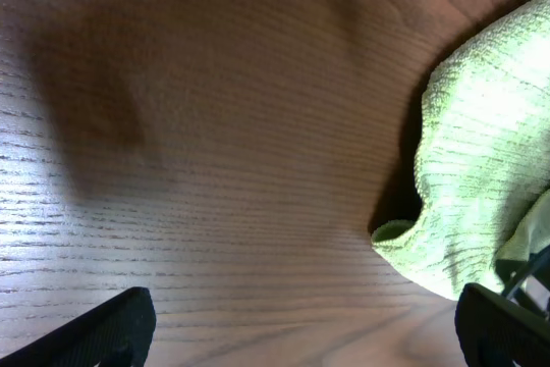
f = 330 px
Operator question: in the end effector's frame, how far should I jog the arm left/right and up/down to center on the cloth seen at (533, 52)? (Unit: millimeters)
The sideways and vertical offset from the gripper's axis to the cloth seen at (533, 52) is 140 mm to the right and 57 mm up.
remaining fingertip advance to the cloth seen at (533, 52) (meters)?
0.139 m.
